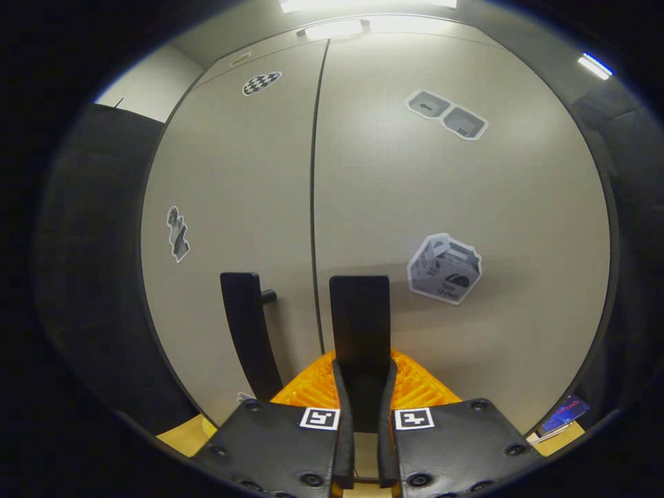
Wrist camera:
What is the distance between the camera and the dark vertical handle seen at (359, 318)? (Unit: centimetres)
The dark vertical handle seen at (359, 318) sits about 11 centimetres away.
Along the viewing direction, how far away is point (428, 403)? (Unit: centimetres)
Estimated at 6 centimetres.
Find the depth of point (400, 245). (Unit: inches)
Maybe 5 inches.
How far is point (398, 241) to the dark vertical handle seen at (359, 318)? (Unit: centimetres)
The distance is about 6 centimetres.
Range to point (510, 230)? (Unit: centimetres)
About 11 centimetres.
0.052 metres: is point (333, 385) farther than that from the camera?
yes
